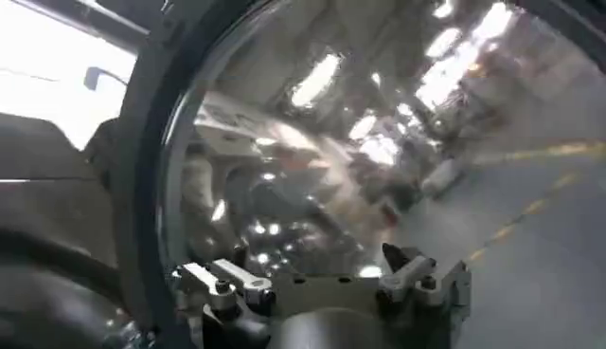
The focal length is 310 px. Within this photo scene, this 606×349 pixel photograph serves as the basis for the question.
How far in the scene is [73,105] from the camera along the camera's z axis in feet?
6.417

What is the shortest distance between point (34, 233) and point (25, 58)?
234.9cm

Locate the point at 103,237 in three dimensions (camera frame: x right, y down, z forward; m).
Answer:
(-0.261, 0.077, 0.404)

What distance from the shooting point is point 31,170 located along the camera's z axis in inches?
15.91

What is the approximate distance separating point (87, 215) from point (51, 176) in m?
0.074

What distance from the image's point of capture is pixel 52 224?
36.7 cm

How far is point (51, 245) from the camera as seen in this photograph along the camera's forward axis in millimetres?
346

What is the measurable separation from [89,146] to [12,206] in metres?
0.259

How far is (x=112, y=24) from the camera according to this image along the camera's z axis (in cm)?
294.3

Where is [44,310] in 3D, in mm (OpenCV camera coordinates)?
(-252, 128, 302)

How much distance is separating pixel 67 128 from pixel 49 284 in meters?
1.853

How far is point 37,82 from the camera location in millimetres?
1881

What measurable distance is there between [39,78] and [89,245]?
7.185 ft

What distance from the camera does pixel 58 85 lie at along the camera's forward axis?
1999 mm

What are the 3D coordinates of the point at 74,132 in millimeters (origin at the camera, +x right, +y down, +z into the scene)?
(-1317, -265, 1778)

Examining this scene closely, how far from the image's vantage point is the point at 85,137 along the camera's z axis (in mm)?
1812

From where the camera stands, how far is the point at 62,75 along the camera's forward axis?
210.6cm
